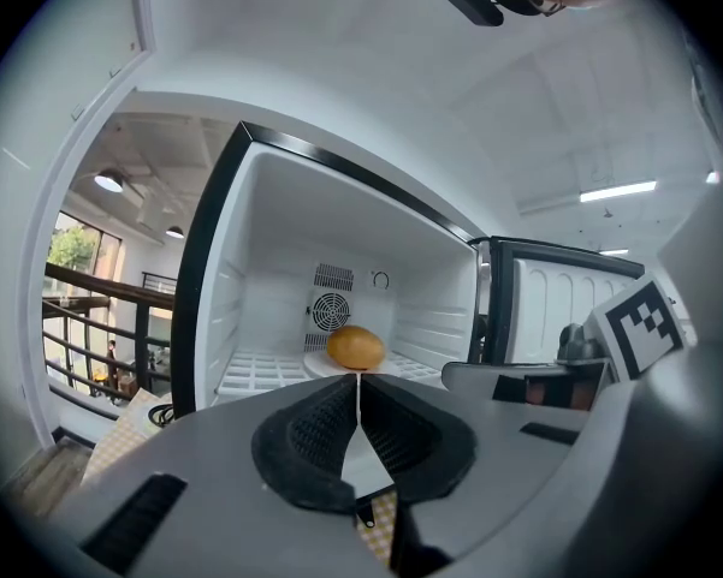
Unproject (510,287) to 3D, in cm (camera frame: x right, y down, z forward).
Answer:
(25.4, -0.1, 26.0)

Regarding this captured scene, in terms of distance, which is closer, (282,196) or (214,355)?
(214,355)

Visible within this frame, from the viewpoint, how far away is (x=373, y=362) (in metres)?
0.27

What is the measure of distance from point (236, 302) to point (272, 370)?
10.9cm

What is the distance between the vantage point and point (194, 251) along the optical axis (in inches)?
4.27

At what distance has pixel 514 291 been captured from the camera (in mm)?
259

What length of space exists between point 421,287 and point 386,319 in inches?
4.82

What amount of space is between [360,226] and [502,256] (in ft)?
0.82

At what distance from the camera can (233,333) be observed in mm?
238

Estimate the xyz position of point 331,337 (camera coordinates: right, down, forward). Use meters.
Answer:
(-0.047, 0.076, 0.278)

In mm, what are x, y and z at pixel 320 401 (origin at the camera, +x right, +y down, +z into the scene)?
(-18, 52, 74)

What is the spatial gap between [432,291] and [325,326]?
24.2cm

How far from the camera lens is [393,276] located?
0.47 meters

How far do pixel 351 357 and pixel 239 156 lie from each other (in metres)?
0.28

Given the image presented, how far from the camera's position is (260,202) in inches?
7.86

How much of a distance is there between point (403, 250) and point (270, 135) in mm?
281

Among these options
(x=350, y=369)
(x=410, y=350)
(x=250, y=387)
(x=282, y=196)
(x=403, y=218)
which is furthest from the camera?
(x=410, y=350)

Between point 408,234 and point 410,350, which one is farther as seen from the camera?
point 410,350

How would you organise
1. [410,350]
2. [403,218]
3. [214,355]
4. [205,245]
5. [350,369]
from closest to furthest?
[205,245] → [214,355] → [403,218] → [350,369] → [410,350]

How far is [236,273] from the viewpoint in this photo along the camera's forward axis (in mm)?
198

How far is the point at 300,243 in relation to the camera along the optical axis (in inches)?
13.74

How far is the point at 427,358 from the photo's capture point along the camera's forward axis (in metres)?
0.36

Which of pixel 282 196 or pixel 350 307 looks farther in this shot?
pixel 350 307
